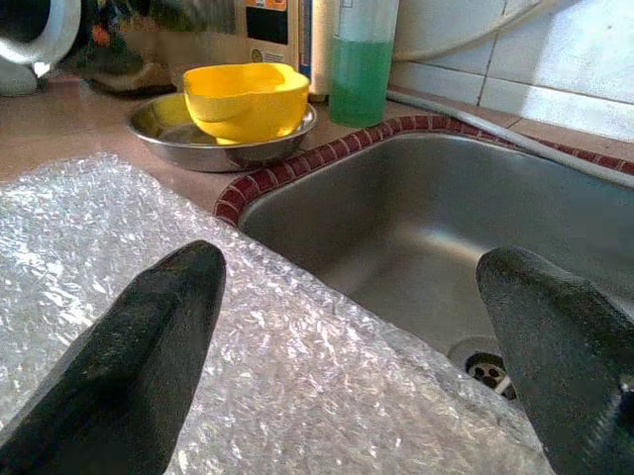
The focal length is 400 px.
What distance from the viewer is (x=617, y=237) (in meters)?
0.37

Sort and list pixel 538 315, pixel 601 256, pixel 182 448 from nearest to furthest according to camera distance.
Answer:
pixel 538 315, pixel 182 448, pixel 601 256

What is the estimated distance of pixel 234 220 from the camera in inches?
10.87

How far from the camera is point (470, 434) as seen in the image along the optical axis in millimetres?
122

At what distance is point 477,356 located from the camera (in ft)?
1.22

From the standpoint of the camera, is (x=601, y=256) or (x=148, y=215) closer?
(x=148, y=215)

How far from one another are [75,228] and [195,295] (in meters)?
0.17

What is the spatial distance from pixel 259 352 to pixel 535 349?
0.10 metres

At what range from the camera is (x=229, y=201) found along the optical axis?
0.28m

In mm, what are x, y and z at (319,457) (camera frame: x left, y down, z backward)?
(-1, 66, -117)

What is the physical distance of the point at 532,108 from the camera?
0.46 m

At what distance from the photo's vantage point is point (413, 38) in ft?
1.70

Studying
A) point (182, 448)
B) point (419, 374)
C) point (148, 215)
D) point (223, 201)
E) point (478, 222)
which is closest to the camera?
point (182, 448)

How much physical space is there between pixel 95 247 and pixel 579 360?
0.20 m

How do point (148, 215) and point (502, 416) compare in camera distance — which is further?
point (148, 215)

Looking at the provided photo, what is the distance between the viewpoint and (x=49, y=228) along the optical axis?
0.21 m

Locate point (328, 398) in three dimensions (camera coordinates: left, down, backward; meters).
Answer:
(-0.004, 0.055, -0.133)

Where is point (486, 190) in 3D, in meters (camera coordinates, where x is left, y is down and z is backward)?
(-0.188, -0.046, -0.438)

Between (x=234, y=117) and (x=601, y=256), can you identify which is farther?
(x=601, y=256)

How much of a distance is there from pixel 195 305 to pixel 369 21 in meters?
0.36

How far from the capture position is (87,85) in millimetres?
512

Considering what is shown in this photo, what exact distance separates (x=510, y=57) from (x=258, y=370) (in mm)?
468

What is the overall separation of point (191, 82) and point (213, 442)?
1.035ft
